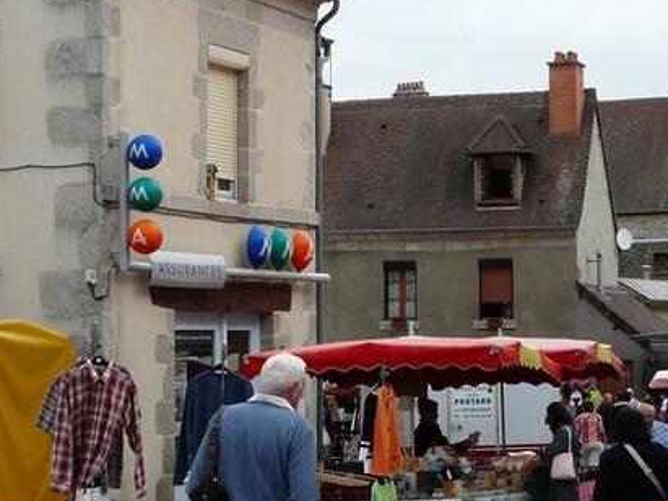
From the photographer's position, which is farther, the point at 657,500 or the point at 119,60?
the point at 119,60

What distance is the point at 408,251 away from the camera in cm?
4660

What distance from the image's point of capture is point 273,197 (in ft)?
73.9

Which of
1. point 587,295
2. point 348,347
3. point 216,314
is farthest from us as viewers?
point 587,295

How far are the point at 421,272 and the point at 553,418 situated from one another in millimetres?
28185

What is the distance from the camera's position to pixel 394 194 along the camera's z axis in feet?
156

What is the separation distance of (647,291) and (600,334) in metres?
7.57

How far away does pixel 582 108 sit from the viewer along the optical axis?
47.3 m

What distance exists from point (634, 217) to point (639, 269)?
2.51 meters

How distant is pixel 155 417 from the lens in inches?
783

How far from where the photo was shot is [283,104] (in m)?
22.9

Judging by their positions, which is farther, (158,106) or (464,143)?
(464,143)

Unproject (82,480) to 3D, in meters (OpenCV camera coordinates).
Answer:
(-1.79, 1.64, 13.19)

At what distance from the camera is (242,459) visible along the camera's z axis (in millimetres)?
8396

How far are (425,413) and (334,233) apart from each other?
25527mm

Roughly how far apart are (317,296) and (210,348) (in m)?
2.90

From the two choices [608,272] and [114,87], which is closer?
[114,87]

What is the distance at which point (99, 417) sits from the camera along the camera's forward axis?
13.4 meters

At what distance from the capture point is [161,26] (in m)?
20.3

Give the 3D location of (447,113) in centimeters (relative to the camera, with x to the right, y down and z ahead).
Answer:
(304, -366, 4932)

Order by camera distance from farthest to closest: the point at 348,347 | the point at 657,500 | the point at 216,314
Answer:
the point at 216,314 → the point at 348,347 → the point at 657,500

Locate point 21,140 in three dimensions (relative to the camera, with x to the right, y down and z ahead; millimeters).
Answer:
(-3259, -1144, 19487)

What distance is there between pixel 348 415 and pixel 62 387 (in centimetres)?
1856
